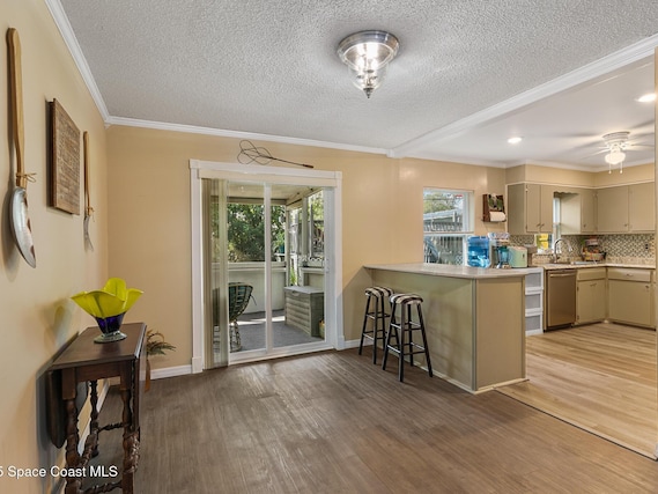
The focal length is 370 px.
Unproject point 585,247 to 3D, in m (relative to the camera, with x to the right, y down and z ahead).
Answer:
(4.37, 0.00, 6.21)

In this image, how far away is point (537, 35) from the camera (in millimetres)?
2110

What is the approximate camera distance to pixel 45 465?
5.41ft

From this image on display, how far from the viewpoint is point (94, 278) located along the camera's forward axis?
2780mm

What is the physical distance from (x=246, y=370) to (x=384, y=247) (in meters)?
2.21

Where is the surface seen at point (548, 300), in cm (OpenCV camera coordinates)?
(307, 75, 511)

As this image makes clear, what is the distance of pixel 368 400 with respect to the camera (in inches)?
115

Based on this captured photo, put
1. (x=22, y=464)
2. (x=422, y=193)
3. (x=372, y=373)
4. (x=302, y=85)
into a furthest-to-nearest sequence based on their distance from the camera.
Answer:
(x=422, y=193)
(x=372, y=373)
(x=302, y=85)
(x=22, y=464)

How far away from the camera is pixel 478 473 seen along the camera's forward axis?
2.00 meters

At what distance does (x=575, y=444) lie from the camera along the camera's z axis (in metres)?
2.26

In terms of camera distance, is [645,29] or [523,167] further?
[523,167]

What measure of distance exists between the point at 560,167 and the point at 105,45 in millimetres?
6046

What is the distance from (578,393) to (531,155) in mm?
3350

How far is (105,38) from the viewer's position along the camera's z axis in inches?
83.4

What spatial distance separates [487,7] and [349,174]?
2.67m

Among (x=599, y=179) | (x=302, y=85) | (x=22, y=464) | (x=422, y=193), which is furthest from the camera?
(x=599, y=179)

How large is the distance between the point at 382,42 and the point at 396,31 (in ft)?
0.30

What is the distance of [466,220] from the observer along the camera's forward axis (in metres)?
5.46

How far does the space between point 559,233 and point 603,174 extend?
114 cm

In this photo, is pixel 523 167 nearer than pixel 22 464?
No

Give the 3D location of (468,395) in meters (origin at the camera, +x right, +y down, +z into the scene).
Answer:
(1.16, 1.23, 3.03)

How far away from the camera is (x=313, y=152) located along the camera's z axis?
4.25 metres

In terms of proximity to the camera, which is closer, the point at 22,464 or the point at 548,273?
the point at 22,464
